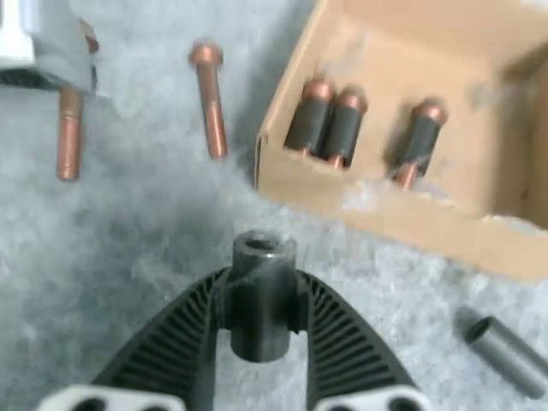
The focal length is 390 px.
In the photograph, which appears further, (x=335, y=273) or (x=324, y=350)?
(x=335, y=273)

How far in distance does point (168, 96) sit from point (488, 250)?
19.5cm

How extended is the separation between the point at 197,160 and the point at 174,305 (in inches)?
4.90

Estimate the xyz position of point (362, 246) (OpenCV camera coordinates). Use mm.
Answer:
(41, 21, 202)

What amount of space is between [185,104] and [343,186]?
0.118 m

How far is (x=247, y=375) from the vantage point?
0.165m

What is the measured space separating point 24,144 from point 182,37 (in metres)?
0.120

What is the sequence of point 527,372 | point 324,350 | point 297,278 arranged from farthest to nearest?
point 527,372 > point 297,278 > point 324,350

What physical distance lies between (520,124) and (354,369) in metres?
0.243

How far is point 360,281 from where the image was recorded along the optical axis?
192 mm

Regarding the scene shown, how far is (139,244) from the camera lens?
187 mm

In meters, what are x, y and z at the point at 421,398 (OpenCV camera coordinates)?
(0.026, 0.037, 0.075)

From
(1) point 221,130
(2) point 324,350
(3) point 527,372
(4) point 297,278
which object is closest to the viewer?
(2) point 324,350

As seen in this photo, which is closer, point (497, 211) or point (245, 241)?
point (245, 241)

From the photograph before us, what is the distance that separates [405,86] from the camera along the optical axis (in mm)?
263

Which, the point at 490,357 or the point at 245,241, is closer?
the point at 245,241

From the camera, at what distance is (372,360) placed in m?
0.088

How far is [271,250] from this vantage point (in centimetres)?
10.7

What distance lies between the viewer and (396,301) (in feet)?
0.622

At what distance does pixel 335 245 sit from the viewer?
7.86 inches

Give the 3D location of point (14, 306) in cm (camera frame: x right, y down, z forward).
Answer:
(-11.6, 4.4, 16.6)

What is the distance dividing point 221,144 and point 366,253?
0.323 ft

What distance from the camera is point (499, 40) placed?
0.837ft
